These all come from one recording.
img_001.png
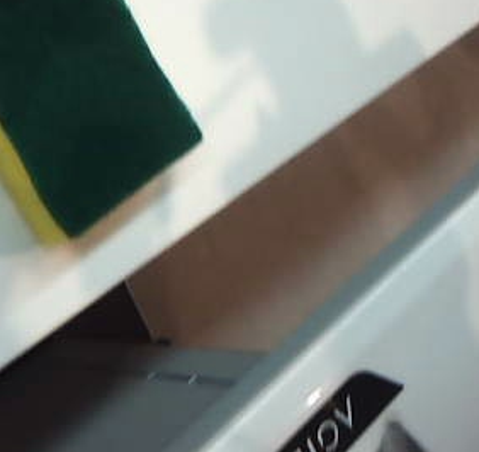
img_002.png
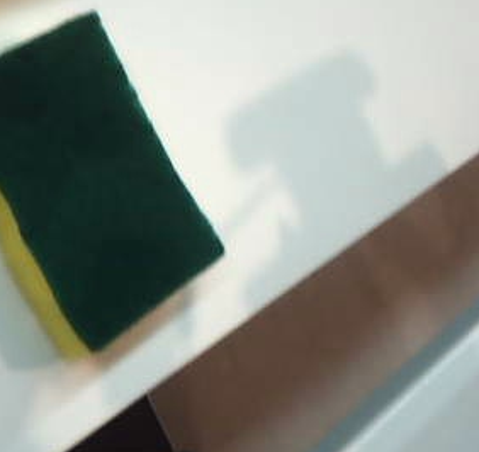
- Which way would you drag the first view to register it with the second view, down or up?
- down
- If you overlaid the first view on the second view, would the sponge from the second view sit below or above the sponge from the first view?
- below
